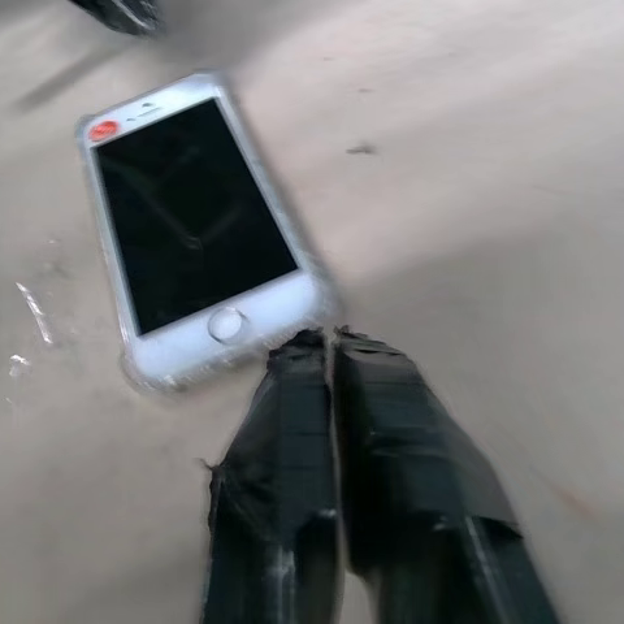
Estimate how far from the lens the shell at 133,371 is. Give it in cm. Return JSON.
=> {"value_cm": 14.7}
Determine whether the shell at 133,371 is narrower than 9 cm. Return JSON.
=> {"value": true}
